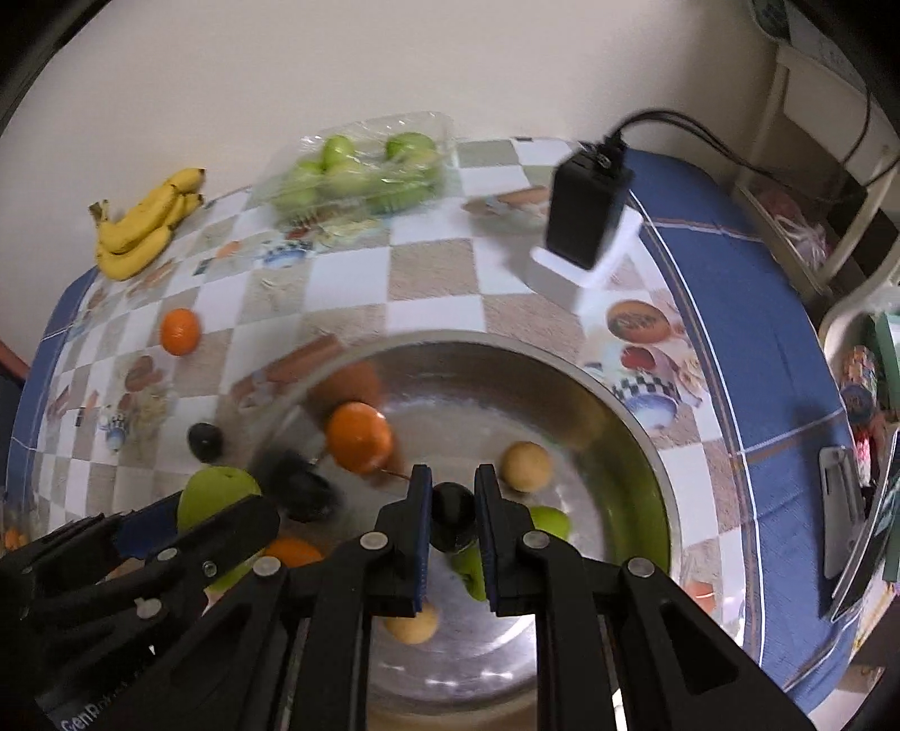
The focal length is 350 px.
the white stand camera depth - 213 millimeters
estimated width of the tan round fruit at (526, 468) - 26 millimeters
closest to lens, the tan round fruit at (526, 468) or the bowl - The tan round fruit
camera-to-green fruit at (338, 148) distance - 291 millimeters
